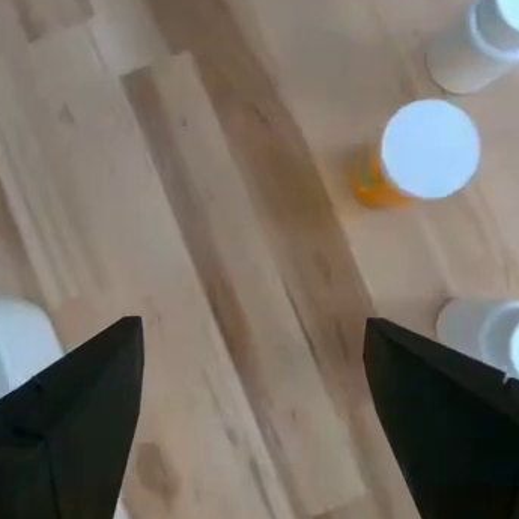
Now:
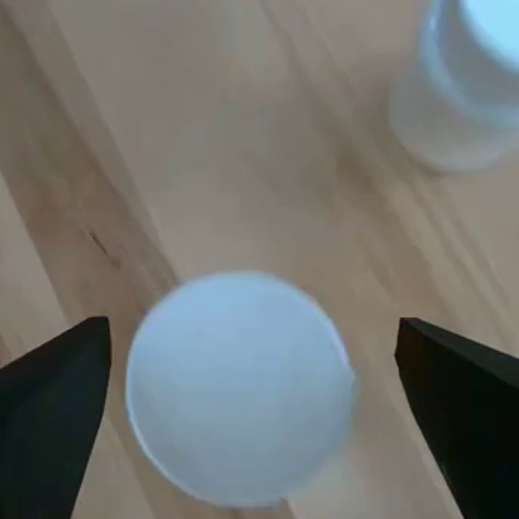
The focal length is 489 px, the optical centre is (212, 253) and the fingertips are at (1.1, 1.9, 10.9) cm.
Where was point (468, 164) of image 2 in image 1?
[470, 87]
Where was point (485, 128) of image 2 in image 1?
[490, 59]
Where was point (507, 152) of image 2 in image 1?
[493, 79]
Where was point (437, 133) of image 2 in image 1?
[460, 66]
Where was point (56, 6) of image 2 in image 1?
out of view
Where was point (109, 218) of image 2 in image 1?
[262, 95]
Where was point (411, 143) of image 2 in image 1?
[438, 76]
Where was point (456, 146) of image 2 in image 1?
[468, 74]
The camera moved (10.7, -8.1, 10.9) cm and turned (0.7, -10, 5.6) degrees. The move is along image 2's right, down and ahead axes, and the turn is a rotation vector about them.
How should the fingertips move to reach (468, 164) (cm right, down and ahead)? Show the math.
Match in image 1: (470, 87)
Lens distortion: small
Corrected for the turn = (470, 87) rotated by (-0.7, 10, -5.6) degrees = (570, 43)
Parallax in y = 43 - 164 = -121 px
Pixels from centre = 43 - 253 = -210 px
Depth = (focal length × move down - pixels from centre × move ahead) / parallax = (489 × (-8.1) - (-210) × 10.9) / (-121) = (-3960.9 - (-2289)) / (-121) = -1671.9 / (-121) = 13.8 cm
Right of the camera = (x - centre x) × depth / focal length = (468 - 212) × 13.8 / 489 = 7.2 cm
Down from the camera = (y - centre y) × depth / focal length = (164 - 253) × 13.8 / 489 = -2.5 cm
Offset = (right, down, depth) - fingertips = (7.2, -2.5, 13.8) - (1.1, 1.9, 10.9) = (6.1, -4.4, 2.9) cm
If I closed now, would that point be between the fingertips? no
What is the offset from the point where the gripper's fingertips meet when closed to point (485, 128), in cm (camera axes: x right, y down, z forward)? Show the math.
Match in image 1: (490, 59)
Lens distortion: small
Corrected for the turn = (490, 59) rotated by (-0.7, 10, -5.6) degrees = (591, 9)
Parallax in y = 9 - 128 = -119 px
Pixels from centre = 9 - 253 = -244 px
Depth = (focal length × move down - pixels from centre × move ahead) / parallax = (489 × (-8.1) - (-244) × 10.9) / (-119) = (-3960.9 - (-2659.6)) / (-119) = -1301.3 / (-119) = 10.9 cm
Right of the camera = (x - centre x) × depth / focal length = (485 - 212) × 10.9 / 489 = 6.1 cm
Down from the camera = (y - centre y) × depth / focal length = (128 - 253) × 10.9 / 489 = -2.8 cm
Offset = (right, down, depth) - fingertips = (6.1, -2.8, 10.9) - (1.1, 1.9, 10.9) = (5.0, -4.7, 0.0) cm
If I closed now, would that point be between the fingertips? no
